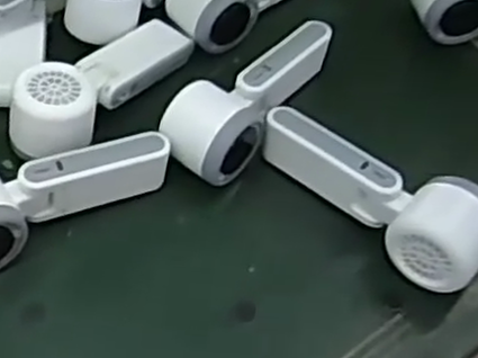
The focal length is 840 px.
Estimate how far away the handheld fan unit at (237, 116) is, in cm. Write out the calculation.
Endpoints: (317, 20), (195, 175)
Physical size ≈ 14.4 cm
Size in pixels = sqrt((317 - 195)^2 + (175 - 20)^2) = 197 px
Distance from the camera = focal length * physical size / size in pixels = 840 * 14.4 / 197 = 61.4 cm
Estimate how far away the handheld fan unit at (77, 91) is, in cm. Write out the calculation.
Endpoints: (8, 124), (190, 54)
Physical size ≈ 14.1 cm
Size in pixels = sqrt((190 - 8)^2 + (124 - 54)^2) = 195 px
Distance from the camera = focal length * physical size / size in pixels = 840 * 14.1 / 195 = 60.7 cm
